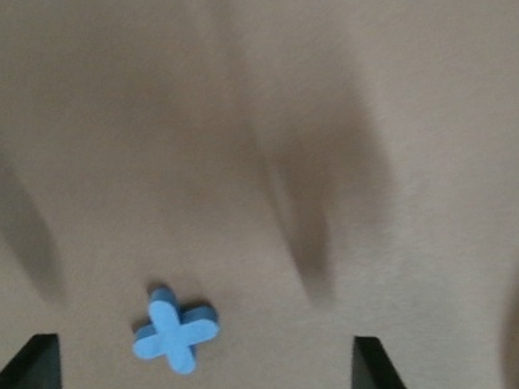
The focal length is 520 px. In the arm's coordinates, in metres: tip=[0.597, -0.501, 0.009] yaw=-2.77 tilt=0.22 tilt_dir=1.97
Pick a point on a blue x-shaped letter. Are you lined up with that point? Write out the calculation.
Blue x-shaped letter: pixel (176, 333)
Where the gripper would land: (208, 337)
Gap right in the image ~ -0.010 m
Gap up in the image ~ 0.008 m
Image right, in the arm's axes = (cos(yaw), sin(yaw)) = (cos(-2.77), sin(-2.77)) = (-0.932, -0.363)
Image up, in the arm's axes = (-sin(yaw), cos(yaw)) = (0.363, -0.932)
Move = gap right * image right + gap up * image up = -0.010 * (-0.932, -0.363) + 0.008 * (0.363, -0.932) = (0.012, -0.004) m
Target = tip + move = (0.597, -0.501) + (0.012, -0.004) = (0.609, -0.505) m
Distance to move = sqrt(0.012**2 + (-0.004)**2) = 0.013 m
Lined up (within 0.02 m)? 0.013 < 0.02, so yes
